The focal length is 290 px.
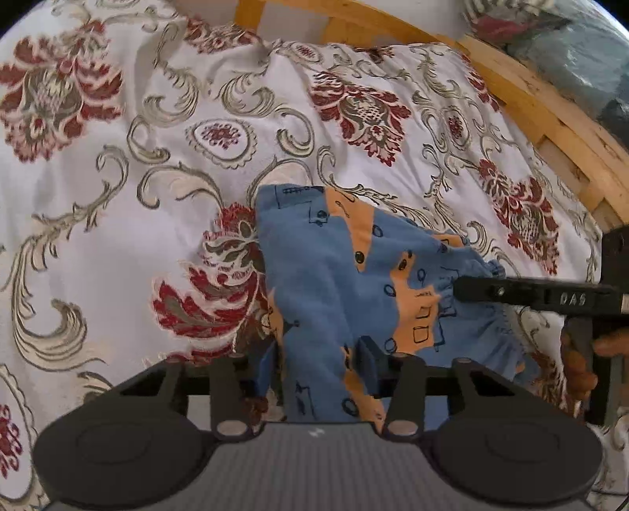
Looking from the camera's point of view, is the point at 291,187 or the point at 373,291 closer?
the point at 373,291

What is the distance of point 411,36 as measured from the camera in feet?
1.59

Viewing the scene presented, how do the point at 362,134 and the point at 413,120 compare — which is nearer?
the point at 362,134

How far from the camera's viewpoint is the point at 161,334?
13.9 cm

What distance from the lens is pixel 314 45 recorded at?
1.372ft

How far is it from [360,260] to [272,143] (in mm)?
147

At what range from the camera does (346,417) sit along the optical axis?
113 millimetres

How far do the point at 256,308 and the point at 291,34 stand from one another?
54.5cm

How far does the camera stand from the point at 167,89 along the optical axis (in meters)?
0.24

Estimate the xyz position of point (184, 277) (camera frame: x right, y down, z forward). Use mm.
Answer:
(-80, 4, 162)

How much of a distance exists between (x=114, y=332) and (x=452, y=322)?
0.712 ft

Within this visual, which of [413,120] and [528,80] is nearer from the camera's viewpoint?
[413,120]

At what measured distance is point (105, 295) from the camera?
0.447 feet

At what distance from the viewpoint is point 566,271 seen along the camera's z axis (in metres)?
0.31

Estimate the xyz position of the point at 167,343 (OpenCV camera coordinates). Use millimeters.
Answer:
(-80, 39, 138)

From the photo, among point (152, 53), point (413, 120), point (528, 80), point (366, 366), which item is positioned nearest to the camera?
point (366, 366)

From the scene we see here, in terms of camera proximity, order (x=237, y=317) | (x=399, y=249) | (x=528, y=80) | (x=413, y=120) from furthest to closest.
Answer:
(x=528, y=80), (x=413, y=120), (x=399, y=249), (x=237, y=317)

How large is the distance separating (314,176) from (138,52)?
242 mm

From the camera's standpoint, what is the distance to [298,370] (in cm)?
12.6

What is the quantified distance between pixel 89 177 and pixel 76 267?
8.1 cm

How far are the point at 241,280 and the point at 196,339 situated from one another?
2.05 inches

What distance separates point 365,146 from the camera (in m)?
0.32

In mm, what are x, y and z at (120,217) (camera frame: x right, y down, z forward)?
(-137, -38, 167)
